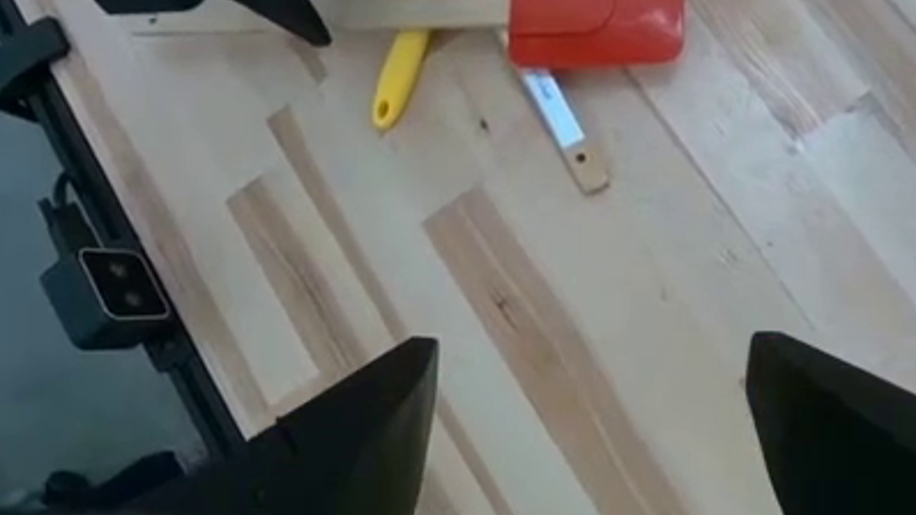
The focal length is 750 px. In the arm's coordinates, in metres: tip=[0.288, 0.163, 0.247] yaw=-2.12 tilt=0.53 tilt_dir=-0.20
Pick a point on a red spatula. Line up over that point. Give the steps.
Red spatula: pixel (594, 1)
Where the gripper would land: (654, 345)
Error right in the image ≈ -0.022 m
Error up in the image ≈ 0.162 m
Image right, in the arm's axes = (cos(yaw), sin(yaw)) = (cos(-2.12), sin(-2.12)) = (-0.522, -0.853)
Image up, in the arm's axes = (-sin(yaw), cos(yaw)) = (0.853, -0.522)
Move = error right · image right + error up · image up = -0.022 · (-0.522, -0.853) + 0.162 · (0.853, -0.522) = (0.150, -0.066) m
Goal = tip + move = (0.288, 0.163) + (0.150, -0.066) = (0.438, 0.097) m
Distance to move = √(0.150² + (-0.066)²) = 0.164 m
Lined up before the move (within 0.02 m)? 0.164 ≥ 0.02, so no
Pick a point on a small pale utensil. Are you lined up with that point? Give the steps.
Small pale utensil: pixel (555, 127)
Where the gripper would land: (654, 345)
Error right in the image ≈ -0.045 m
Error up in the image ≈ 0.107 m
Image right, in the arm's axes = (cos(yaw), sin(yaw)) = (cos(-2.12), sin(-2.12)) = (-0.522, -0.853)
Image up, in the arm's axes = (-sin(yaw), cos(yaw)) = (0.853, -0.522)
Move = error right · image right + error up · image up = -0.045 · (-0.522, -0.853) + 0.107 · (0.853, -0.522) = (0.115, -0.017) m
Goal = tip + move = (0.288, 0.163) + (0.115, -0.017) = (0.403, 0.146) m
Distance to move = √(0.115² + (-0.017)²) = 0.116 m
Lined up (within 0.02 m)? 0.116 ≥ 0.02, so no
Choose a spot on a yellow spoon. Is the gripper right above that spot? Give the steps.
Yellow spoon: pixel (403, 47)
Where the gripper would land: (654, 345)
Error right in the image ≈ -0.124 m
Error up in the image ≈ 0.155 m
Image right, in the arm's axes = (cos(yaw), sin(yaw)) = (cos(-2.12), sin(-2.12)) = (-0.522, -0.853)
Image up, in the arm's axes = (-sin(yaw), cos(yaw)) = (0.853, -0.522)
Move = error right · image right + error up · image up = -0.124 · (-0.522, -0.853) + 0.155 · (0.853, -0.522) = (0.197, 0.025) m
Goal = tip + move = (0.288, 0.163) + (0.197, 0.025) = (0.485, 0.188) m
Distance to move = √(0.197² + 0.025²) = 0.199 m
Lined up (within 0.02 m)? 0.199 ≥ 0.02, so no
